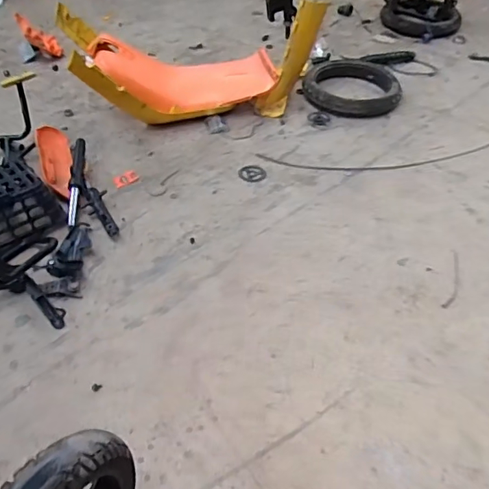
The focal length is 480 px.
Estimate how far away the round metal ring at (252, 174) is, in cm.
153.5
